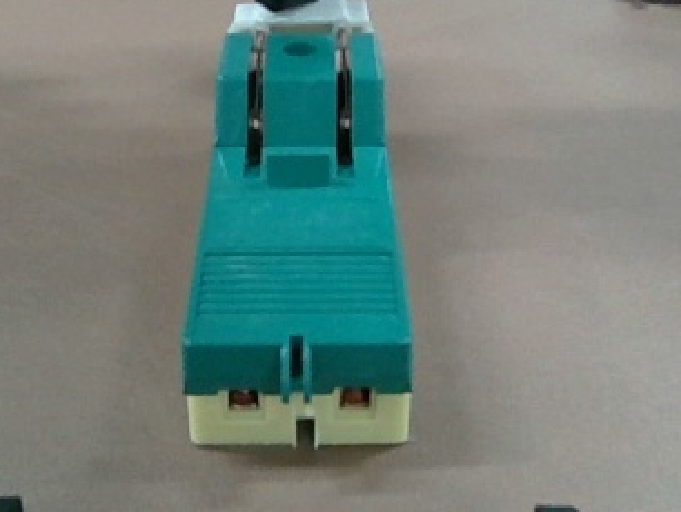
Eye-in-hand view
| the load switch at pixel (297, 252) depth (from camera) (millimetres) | 176 |
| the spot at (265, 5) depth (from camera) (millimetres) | 249 |
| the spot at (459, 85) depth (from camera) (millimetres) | 304 |
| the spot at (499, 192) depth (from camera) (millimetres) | 250 |
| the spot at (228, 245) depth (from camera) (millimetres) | 177 |
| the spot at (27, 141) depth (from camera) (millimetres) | 269 |
